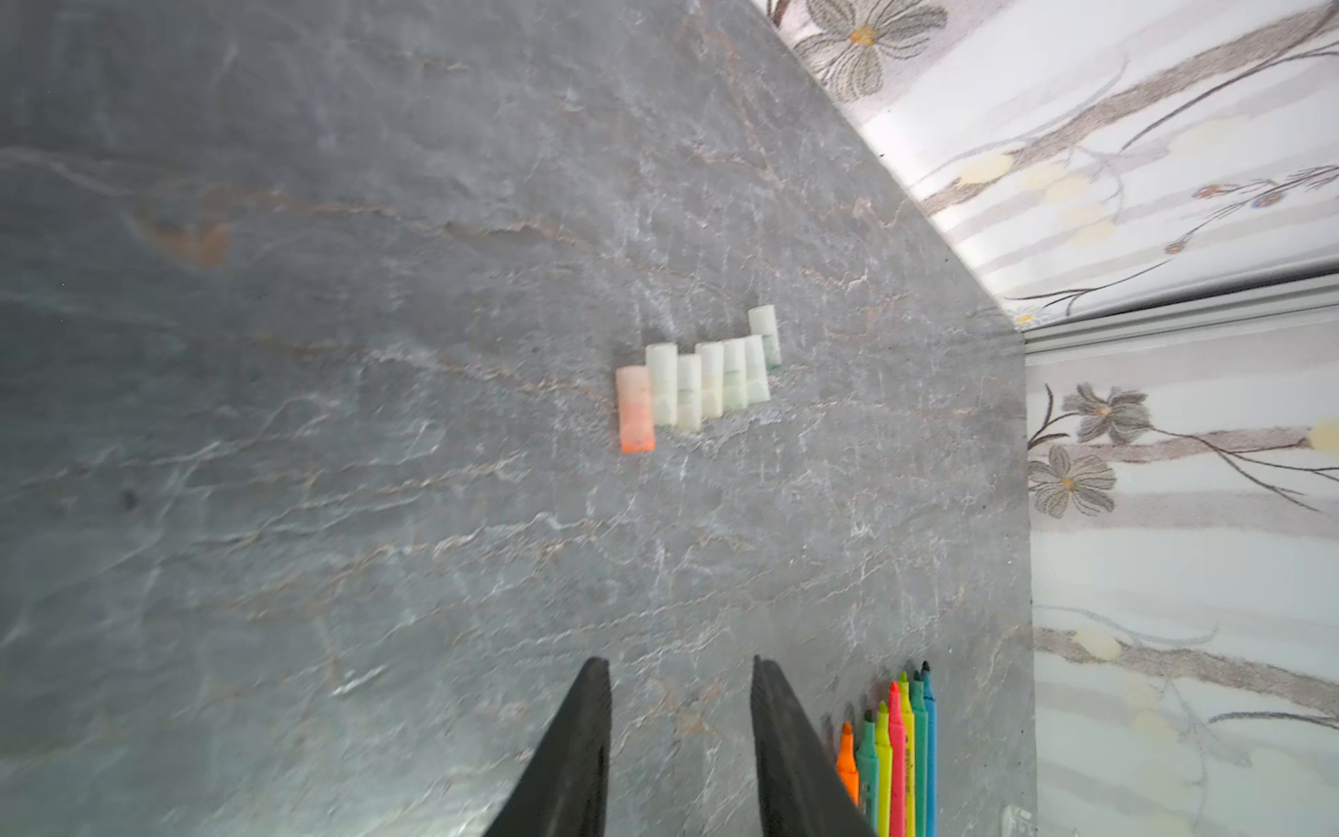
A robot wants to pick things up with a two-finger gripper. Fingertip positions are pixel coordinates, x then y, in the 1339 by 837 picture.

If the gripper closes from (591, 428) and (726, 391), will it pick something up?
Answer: Yes

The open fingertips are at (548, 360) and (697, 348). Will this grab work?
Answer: No

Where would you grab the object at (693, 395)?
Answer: [[649, 333], [683, 444]]

